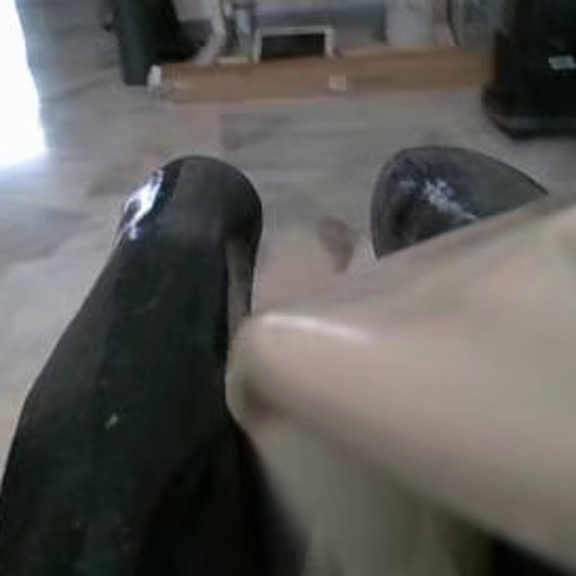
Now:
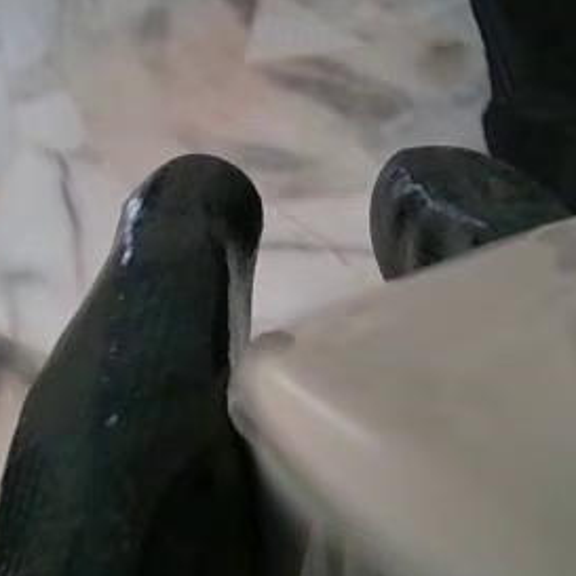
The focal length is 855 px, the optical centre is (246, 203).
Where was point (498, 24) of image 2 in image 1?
out of view
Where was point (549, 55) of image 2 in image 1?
out of view
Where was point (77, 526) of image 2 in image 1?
on the gripper
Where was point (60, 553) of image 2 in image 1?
on the gripper
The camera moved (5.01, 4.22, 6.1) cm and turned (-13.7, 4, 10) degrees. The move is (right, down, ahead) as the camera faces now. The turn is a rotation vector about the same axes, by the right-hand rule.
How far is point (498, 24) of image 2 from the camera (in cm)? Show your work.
Match in image 1: out of view, so can't triangulate
Depth ≈ 98.6 cm
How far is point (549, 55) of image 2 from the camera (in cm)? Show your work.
Match in image 1: out of view, so can't triangulate
Depth ≈ 92.4 cm
